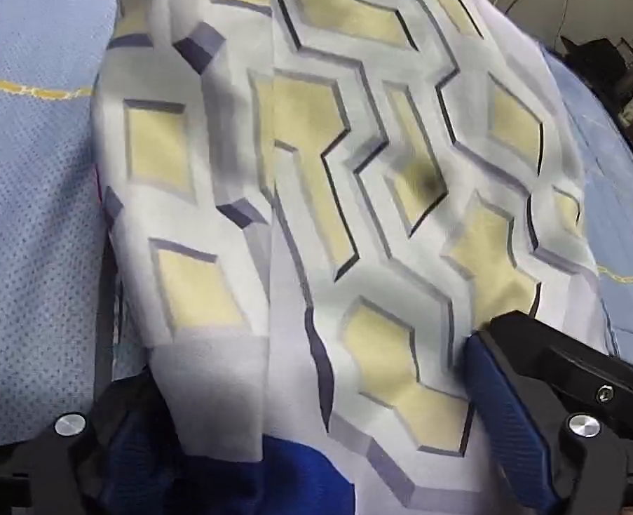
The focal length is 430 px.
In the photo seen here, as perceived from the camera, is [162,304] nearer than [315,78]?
Yes

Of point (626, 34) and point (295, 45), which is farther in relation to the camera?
point (626, 34)

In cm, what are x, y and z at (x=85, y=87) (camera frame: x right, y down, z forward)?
(-9.0, -6.4, 14.1)

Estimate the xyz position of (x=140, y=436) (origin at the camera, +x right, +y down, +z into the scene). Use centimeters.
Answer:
(-3.5, 3.6, 7.7)

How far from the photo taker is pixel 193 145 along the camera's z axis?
0.290 ft

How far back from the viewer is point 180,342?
0.243 ft

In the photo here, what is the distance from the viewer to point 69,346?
102 mm

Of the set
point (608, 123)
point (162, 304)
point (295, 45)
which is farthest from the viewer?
point (608, 123)

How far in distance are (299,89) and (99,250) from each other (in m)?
0.075

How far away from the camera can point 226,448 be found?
0.077 metres

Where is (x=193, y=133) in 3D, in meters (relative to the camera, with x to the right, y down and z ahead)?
(-0.027, -0.026, 0.089)

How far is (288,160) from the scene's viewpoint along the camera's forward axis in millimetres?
106

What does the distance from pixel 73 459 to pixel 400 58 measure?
127 mm

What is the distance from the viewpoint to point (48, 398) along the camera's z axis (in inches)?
3.67

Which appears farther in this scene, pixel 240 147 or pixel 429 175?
pixel 429 175

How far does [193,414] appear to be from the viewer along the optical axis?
76 mm

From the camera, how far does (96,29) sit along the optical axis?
15.7cm

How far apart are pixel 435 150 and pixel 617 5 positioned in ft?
5.818

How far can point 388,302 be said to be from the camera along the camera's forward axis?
10.6 centimetres

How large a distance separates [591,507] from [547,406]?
0.103ft

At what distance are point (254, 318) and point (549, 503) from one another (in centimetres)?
6.4

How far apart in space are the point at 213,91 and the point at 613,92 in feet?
5.221

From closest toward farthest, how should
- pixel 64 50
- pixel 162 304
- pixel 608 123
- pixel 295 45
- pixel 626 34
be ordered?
1. pixel 162 304
2. pixel 295 45
3. pixel 64 50
4. pixel 608 123
5. pixel 626 34
